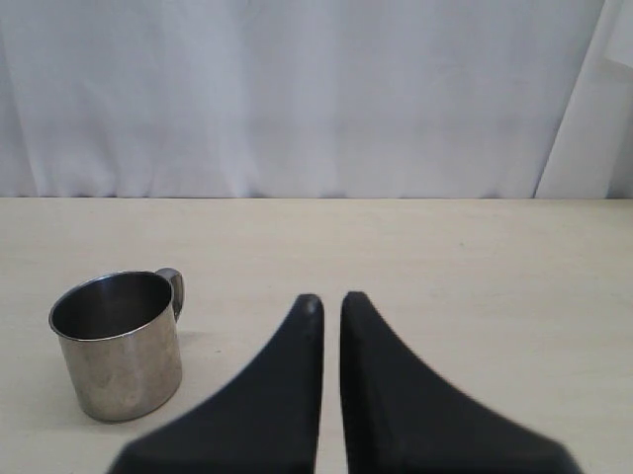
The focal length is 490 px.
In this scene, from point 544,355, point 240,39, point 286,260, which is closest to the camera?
point 544,355

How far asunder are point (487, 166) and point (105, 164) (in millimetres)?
547

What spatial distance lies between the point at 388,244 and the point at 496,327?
17.7 centimetres

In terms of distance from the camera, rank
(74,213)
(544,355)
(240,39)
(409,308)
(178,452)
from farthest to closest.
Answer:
1. (74,213)
2. (240,39)
3. (409,308)
4. (544,355)
5. (178,452)

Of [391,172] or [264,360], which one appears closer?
[264,360]

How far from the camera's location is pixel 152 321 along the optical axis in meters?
0.341

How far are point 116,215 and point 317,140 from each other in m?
0.296

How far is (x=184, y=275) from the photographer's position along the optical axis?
1.769 ft

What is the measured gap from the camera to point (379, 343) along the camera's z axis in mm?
90

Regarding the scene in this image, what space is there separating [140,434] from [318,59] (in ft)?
1.551

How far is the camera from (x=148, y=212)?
0.679 metres

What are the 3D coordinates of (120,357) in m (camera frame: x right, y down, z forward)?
(-0.132, 0.095, 0.333)

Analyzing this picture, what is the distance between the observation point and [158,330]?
13.71 inches

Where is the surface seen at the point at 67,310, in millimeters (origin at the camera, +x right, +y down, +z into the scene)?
(-184, 68, 365)

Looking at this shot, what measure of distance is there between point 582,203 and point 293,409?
0.760 meters

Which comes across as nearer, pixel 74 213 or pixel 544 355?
pixel 544 355

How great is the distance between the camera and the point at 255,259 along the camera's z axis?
0.571 meters

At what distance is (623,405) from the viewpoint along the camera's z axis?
0.380 m

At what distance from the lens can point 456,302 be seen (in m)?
0.498

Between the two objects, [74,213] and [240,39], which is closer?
[240,39]

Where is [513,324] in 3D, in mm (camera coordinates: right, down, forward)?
(189, 101, 468)

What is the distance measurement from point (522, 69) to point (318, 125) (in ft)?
0.902

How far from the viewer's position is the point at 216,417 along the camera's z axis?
6.4 centimetres
